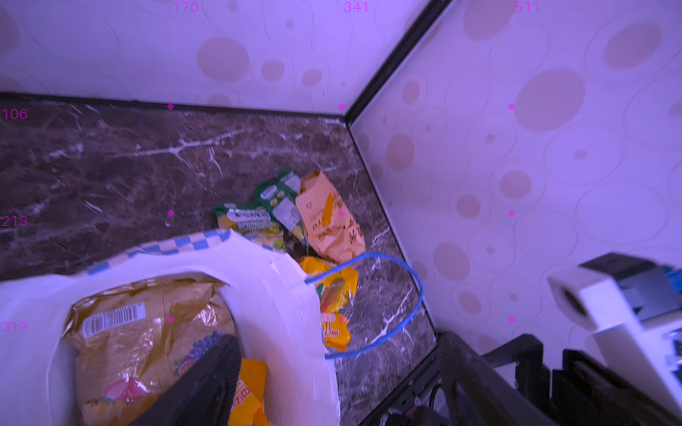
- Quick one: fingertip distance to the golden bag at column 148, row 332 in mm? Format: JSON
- {"result_mm": 337}
